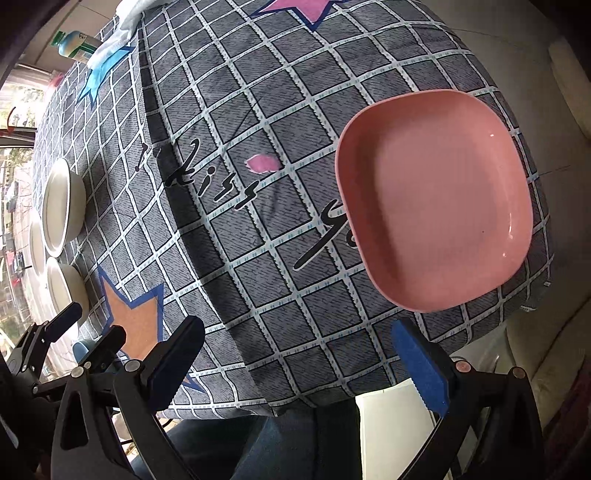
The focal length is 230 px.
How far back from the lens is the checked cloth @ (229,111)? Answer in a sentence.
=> The camera is 5.5 inches from the checked cloth @ (229,111).
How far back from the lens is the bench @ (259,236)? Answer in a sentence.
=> The camera is 6.0 inches from the bench @ (259,236).
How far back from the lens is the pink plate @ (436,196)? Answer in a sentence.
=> The camera is 4.9 inches from the pink plate @ (436,196).
